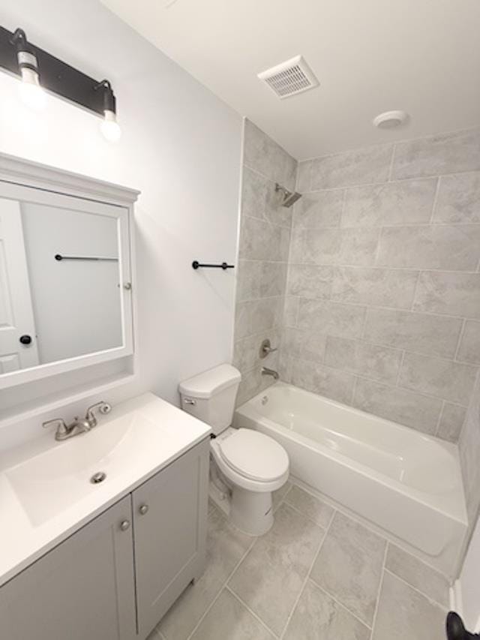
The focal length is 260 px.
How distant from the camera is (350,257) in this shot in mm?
2059

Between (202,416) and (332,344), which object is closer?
(202,416)

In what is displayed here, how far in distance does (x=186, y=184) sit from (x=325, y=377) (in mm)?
1857

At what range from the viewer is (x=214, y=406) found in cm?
158

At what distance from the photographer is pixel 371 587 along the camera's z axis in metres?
1.30

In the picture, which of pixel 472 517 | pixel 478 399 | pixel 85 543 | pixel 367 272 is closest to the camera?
pixel 85 543

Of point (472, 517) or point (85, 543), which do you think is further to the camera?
point (472, 517)

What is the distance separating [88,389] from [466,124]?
8.01ft

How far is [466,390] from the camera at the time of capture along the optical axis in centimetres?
174

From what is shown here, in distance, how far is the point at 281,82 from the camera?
1276 mm

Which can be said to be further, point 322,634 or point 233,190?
point 233,190

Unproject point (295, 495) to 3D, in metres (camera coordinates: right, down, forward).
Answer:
(0.38, 1.20, 1.80)

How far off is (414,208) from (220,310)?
58.3 inches

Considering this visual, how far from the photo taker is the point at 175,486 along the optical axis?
3.27 feet

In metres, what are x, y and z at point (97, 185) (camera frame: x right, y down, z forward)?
(-0.51, -0.48, 0.94)

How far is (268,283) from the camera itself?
7.03 ft

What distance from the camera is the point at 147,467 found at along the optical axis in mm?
891

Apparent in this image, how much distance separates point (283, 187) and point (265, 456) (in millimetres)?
1888

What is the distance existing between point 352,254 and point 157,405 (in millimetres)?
1753

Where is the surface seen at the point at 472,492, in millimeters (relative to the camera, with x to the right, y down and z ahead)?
(1216, 904, 1377)

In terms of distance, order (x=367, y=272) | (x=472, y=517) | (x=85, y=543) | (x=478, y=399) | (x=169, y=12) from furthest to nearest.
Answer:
(x=367, y=272)
(x=478, y=399)
(x=472, y=517)
(x=169, y=12)
(x=85, y=543)

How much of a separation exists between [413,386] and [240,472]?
1.40 metres

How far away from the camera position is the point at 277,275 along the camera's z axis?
224 cm
